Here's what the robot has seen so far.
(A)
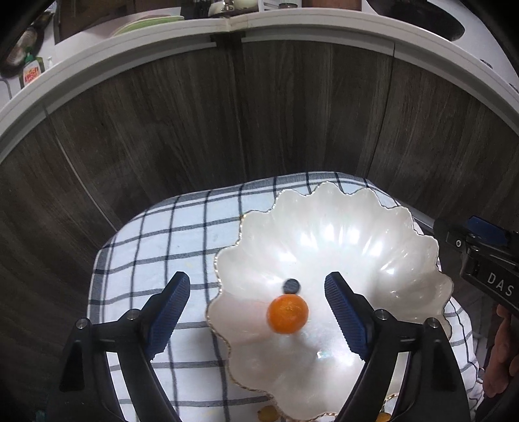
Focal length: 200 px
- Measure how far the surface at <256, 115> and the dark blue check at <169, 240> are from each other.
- 15.6 inches
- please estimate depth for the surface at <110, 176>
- 12.2 inches
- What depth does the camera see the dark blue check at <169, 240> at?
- 11.9 inches
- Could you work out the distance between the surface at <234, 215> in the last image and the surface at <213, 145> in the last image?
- 11.1 inches
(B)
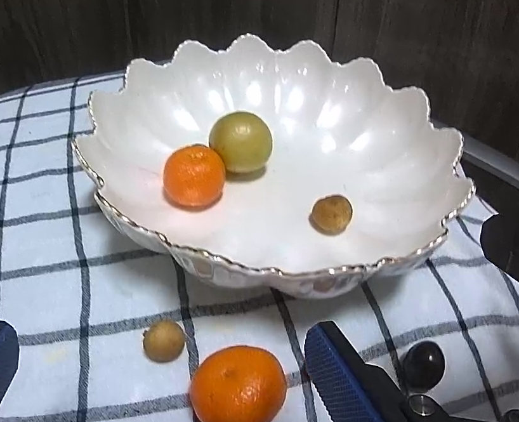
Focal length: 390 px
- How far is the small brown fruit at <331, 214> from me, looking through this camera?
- 10.4 inches
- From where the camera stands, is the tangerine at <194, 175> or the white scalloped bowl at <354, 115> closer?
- the tangerine
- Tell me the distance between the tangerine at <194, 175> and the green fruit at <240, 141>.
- 1.8 inches
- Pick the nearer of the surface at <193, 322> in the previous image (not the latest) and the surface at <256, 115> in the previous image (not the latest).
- the surface at <193, 322> in the previous image (not the latest)
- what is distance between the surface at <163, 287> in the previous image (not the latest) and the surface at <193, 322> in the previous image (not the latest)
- 2.8 inches
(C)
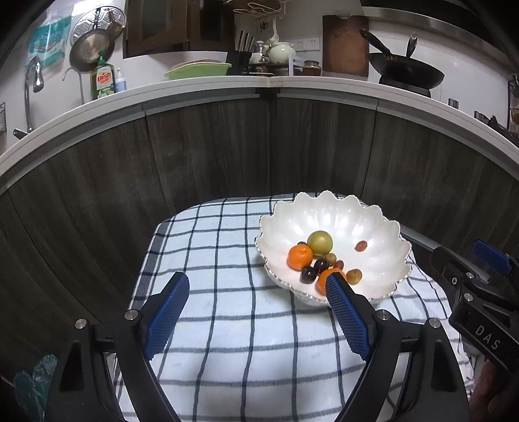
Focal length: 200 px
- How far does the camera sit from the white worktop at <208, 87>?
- 17.2 inches
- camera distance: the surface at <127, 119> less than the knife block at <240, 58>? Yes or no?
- yes
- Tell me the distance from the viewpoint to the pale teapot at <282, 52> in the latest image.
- 31.3 inches
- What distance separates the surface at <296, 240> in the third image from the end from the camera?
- 10.6 inches
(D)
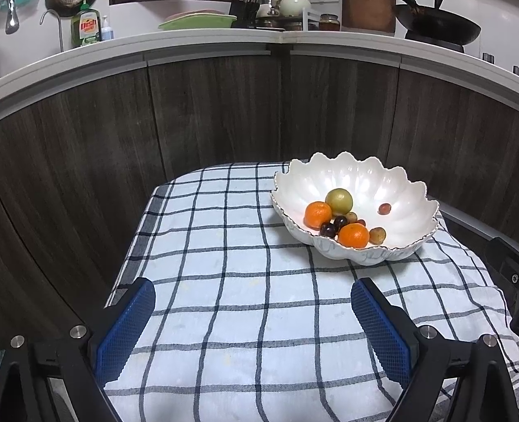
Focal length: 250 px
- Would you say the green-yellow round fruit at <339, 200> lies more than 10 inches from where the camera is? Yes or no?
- yes
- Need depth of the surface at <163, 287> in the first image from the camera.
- 9.9 inches
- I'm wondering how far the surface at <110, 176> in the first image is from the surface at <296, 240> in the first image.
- 14.4 inches
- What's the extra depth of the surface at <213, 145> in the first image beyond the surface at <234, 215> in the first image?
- 7.3 inches
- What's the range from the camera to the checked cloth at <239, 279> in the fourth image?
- 12.9 inches
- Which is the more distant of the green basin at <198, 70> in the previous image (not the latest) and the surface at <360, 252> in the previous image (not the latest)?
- the green basin at <198, 70> in the previous image (not the latest)
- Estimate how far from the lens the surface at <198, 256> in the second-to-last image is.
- 14.9 inches
